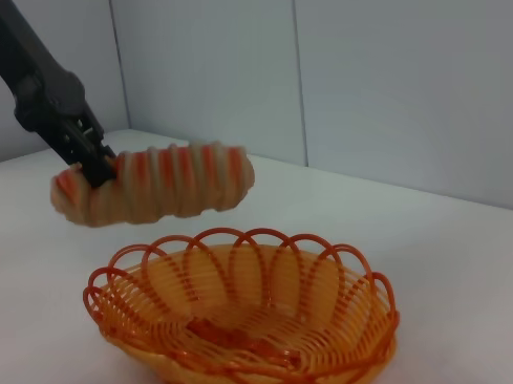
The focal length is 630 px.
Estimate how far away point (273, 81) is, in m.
0.716
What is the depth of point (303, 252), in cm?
40.2
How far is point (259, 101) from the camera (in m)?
0.744
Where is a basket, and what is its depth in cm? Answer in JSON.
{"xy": [241, 314], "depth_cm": 40.4}
